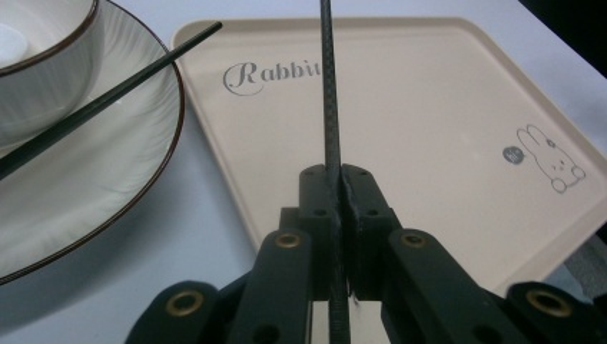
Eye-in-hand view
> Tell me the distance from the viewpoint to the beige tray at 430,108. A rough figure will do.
28cm.
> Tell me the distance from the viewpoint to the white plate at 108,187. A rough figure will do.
15cm.
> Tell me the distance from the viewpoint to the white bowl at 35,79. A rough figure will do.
10cm.
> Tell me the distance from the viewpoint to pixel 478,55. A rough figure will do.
37cm.
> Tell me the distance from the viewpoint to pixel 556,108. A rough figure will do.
34cm.
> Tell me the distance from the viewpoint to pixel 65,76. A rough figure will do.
11cm.
